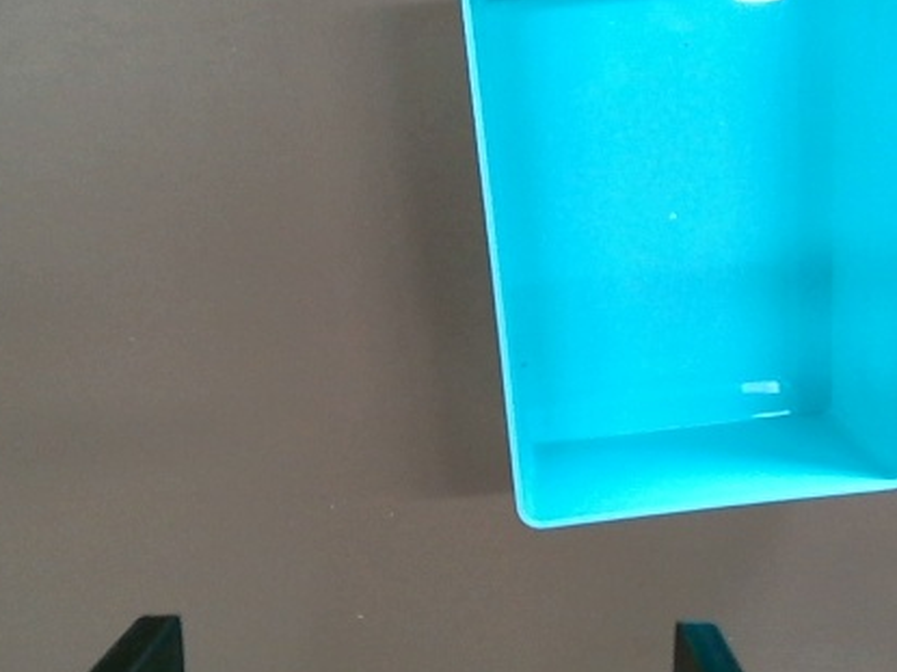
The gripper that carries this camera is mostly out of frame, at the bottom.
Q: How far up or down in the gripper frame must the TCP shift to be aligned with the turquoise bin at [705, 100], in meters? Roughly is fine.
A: 0.17 m up
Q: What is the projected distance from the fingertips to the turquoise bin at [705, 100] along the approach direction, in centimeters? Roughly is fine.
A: 39 cm
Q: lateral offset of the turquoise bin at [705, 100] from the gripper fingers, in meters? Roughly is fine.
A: 0.15 m to the right
